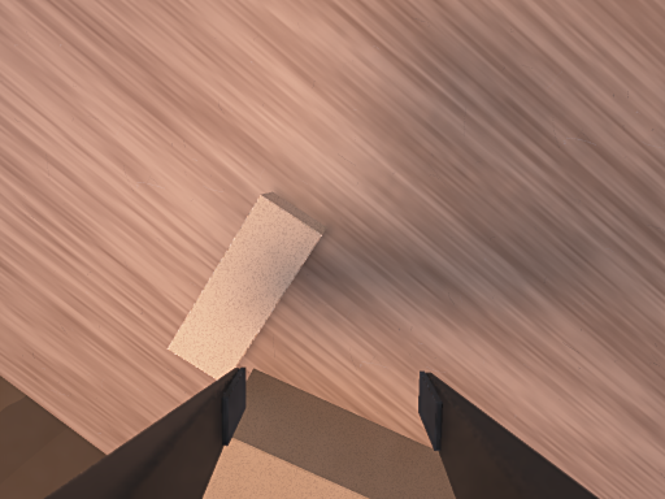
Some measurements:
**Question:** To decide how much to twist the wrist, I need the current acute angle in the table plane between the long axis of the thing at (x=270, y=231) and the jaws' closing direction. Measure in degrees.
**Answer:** 58°.

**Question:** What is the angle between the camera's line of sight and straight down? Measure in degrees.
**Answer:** 11°.

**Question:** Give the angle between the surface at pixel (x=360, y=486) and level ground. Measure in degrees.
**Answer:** 89°.

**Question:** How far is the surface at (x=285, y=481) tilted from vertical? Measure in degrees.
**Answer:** 90°.

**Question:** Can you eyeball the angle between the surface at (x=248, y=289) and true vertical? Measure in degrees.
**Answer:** 90°.

